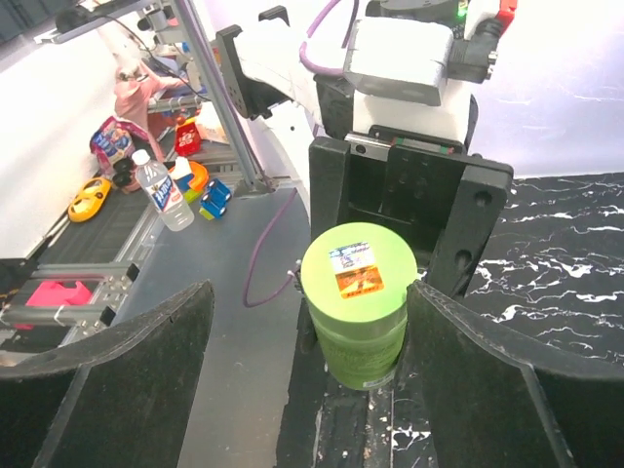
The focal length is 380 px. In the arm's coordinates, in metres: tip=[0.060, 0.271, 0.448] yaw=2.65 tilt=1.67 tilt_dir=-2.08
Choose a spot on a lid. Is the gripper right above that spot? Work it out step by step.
Lid: at (358, 267)
Where the gripper would land: (313, 303)
Gap right in the picture ~ 0.020 m
Gap up in the picture ~ 0.014 m
Picture right, in the arm's axes = (cos(yaw), sin(yaw)) = (cos(2.65), sin(2.65)) = (-0.882, 0.472)
Picture up, in the arm's axes = (-sin(yaw), cos(yaw)) = (-0.472, -0.882)
Move = gap right * picture right + gap up * picture up = 0.020 * (-0.882, 0.472) + 0.014 * (-0.472, -0.882) = (-0.024, -0.003) m
Goal = tip + move = (0.060, 0.271) + (-0.024, -0.003) = (0.036, 0.268) m
Length of the move = sqrt((-0.024)**2 + (-0.003)**2) = 0.024 m
Lined up (within 0.02 m)? 0.024 >= 0.02, so no
